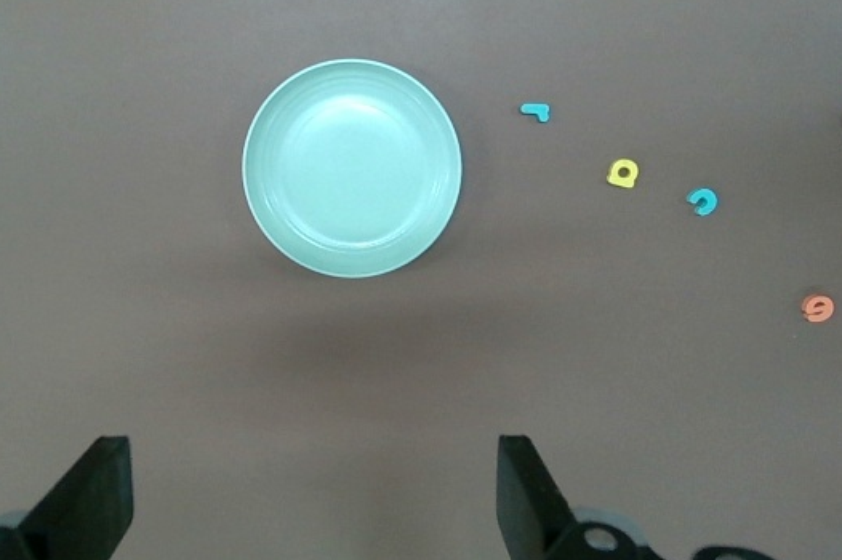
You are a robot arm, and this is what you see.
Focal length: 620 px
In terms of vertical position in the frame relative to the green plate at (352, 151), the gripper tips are further down.
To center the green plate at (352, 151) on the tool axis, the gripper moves 1 cm to the right and 8 cm up.
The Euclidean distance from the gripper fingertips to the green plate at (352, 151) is 43 cm.
